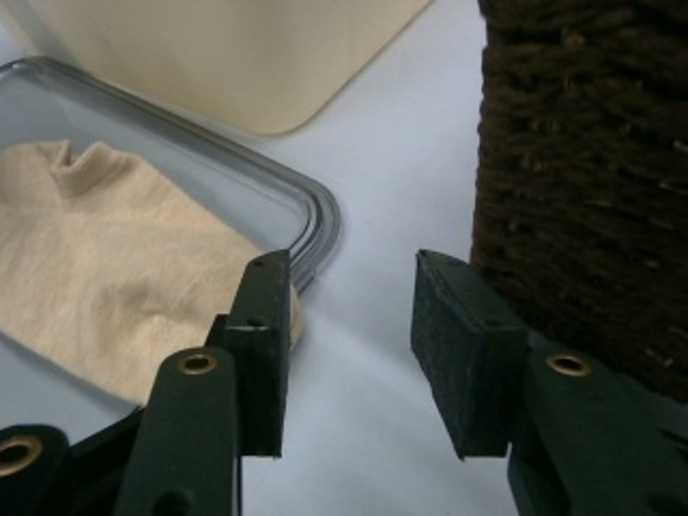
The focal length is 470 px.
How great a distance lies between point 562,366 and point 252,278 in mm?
56

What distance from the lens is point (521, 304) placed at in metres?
0.139

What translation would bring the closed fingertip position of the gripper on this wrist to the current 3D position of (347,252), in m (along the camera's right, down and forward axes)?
(0.000, -0.009, 0.067)

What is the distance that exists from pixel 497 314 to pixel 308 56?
167mm

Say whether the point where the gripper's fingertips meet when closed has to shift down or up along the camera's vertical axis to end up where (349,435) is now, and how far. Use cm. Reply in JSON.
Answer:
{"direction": "down", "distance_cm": 4.6}

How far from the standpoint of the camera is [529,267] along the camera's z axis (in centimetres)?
13.2

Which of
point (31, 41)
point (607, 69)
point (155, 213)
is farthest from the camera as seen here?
point (31, 41)

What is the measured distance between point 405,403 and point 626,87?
99 mm

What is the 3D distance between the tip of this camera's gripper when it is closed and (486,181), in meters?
0.043

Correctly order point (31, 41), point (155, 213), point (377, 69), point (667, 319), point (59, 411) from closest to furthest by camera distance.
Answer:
point (667, 319)
point (59, 411)
point (155, 213)
point (377, 69)
point (31, 41)

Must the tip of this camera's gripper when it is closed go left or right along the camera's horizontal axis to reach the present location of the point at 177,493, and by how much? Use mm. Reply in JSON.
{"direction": "left", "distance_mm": 18}

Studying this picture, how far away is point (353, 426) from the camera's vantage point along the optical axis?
140 millimetres

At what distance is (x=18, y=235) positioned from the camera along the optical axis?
186 millimetres

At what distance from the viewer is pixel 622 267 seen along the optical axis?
11.3cm

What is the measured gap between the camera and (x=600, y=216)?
0.106 m

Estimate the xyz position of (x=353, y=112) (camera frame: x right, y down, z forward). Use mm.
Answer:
(4, -71, 230)

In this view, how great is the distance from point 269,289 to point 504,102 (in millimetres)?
61

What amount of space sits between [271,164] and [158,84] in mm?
88

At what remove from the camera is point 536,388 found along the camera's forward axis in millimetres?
66

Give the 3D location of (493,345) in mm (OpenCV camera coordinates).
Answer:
(22, 13, 70)

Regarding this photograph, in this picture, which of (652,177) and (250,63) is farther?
(250,63)

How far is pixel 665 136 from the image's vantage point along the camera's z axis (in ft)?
0.277

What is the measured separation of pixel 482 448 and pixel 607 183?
0.199ft

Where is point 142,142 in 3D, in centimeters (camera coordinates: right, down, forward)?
(-10.6, -6.1, 23.9)

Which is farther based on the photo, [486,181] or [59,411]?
[59,411]

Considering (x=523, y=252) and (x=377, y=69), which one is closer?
(x=523, y=252)

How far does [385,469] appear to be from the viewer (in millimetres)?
132
